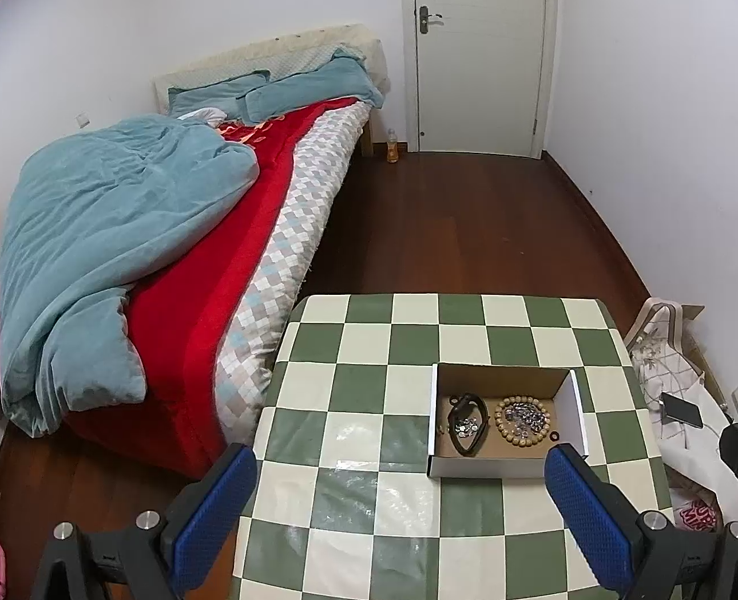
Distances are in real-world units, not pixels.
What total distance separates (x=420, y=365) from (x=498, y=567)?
0.298 metres

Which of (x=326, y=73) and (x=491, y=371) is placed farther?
(x=326, y=73)

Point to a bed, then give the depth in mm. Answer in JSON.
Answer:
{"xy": [167, 275], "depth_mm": 635}

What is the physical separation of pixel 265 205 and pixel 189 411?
0.522m

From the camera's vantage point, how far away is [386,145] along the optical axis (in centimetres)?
225.1

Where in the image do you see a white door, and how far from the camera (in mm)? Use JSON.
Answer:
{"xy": [479, 51], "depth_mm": 1715}

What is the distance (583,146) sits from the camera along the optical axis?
1548mm

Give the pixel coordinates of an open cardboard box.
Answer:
(502, 458)

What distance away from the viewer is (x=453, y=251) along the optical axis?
1.428 metres

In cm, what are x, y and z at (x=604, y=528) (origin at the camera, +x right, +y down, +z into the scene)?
(5.8, 5.5, 5.9)

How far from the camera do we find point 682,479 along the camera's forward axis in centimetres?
48.8

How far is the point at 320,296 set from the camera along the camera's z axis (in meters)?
0.627

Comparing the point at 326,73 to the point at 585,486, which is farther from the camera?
the point at 326,73

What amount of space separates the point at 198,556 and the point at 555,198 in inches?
83.70

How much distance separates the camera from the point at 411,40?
172.3cm

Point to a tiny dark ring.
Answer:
(555, 437)

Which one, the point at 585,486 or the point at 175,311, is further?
the point at 175,311

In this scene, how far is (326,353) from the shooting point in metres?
0.531

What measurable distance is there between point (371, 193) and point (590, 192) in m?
1.191

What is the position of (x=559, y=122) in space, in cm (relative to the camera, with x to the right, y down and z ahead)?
(117.2, -118.0, 180.1)

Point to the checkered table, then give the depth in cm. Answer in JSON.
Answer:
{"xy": [373, 504], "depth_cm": 36.0}

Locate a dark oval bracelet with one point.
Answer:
(468,425)

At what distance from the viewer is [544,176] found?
198.0cm
